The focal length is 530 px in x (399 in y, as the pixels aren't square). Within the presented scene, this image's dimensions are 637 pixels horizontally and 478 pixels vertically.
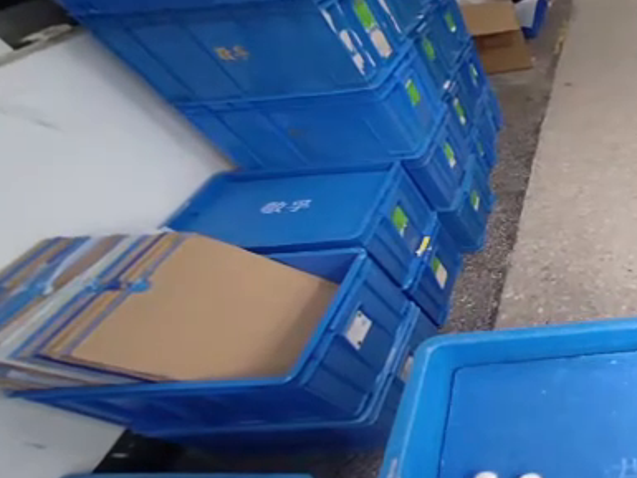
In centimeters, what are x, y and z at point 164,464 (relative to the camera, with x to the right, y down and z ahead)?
(-34.6, 78.9, 187.9)

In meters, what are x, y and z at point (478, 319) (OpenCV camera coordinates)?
(0.426, 0.341, 1.716)

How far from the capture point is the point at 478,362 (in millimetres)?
633

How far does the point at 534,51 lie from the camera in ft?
9.97

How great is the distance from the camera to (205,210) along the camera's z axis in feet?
5.79

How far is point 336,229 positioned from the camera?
1.51m

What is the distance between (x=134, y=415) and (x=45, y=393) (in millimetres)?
181

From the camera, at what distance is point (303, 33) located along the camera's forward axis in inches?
53.65

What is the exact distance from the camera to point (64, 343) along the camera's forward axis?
1311mm

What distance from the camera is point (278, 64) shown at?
147.1cm

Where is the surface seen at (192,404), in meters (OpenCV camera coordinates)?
(-0.222, 0.450, 1.429)

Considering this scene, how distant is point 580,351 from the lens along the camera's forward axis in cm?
58.0

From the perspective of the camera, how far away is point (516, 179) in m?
2.21
